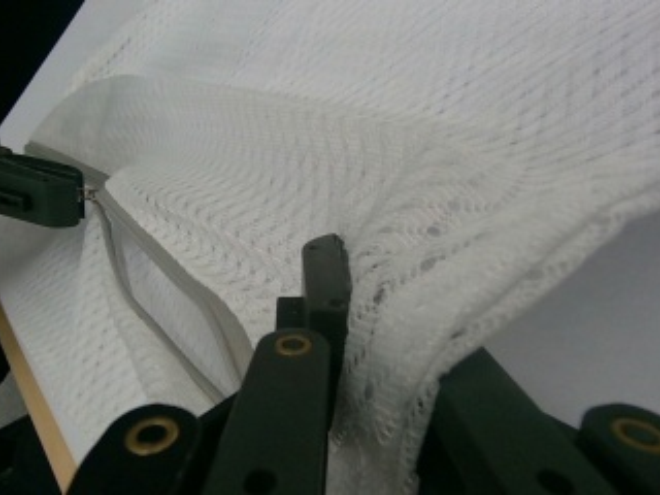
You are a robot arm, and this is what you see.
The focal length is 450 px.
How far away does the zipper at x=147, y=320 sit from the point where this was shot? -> About 0.194 m.
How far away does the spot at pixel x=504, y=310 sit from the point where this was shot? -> About 0.080 m.
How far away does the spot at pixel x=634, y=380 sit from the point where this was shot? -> About 0.110 m.
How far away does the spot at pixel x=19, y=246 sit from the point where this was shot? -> About 0.291 m.
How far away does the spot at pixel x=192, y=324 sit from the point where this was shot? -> About 0.178 m.
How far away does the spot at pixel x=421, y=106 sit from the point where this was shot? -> About 0.169 m.
